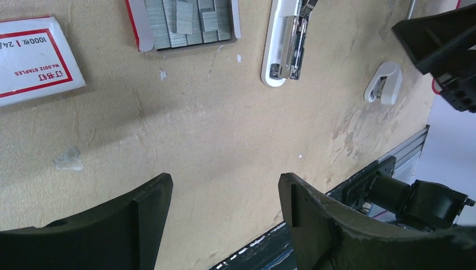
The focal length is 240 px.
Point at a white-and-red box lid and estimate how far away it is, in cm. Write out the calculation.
Position in the image: (34, 59)
Opposite edges: (25, 19), (43, 96)
Span in pixels = √((43 − 25)² + (96 − 19)²) = 79 px
Actual span ≈ 3.7 cm
Distance = focal length × actual span ÷ span in pixels = 240 × 3.7 ÷ 79 = 11.2 cm
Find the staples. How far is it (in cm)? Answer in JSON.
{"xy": [188, 23], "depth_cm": 16.6}
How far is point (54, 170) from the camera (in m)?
0.15
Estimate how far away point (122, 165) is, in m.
0.18
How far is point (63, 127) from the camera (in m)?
0.15
